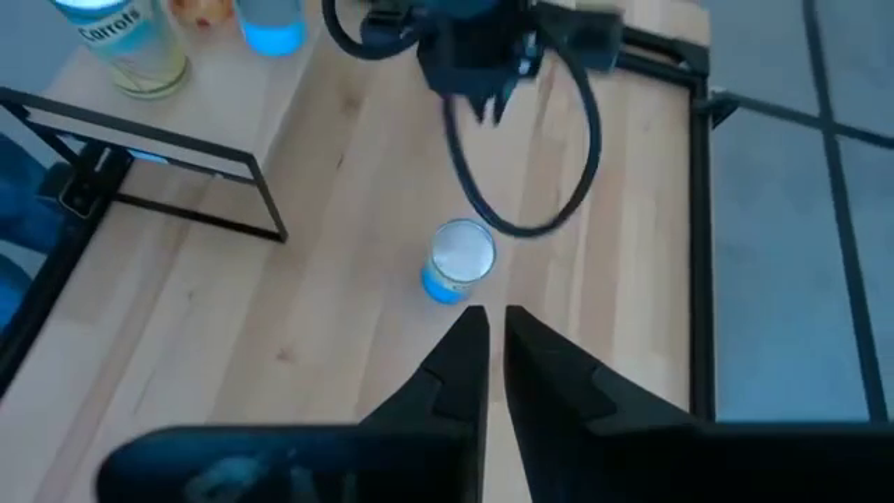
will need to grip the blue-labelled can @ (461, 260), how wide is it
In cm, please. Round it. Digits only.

6

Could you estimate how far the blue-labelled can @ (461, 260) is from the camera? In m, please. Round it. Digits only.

0.46

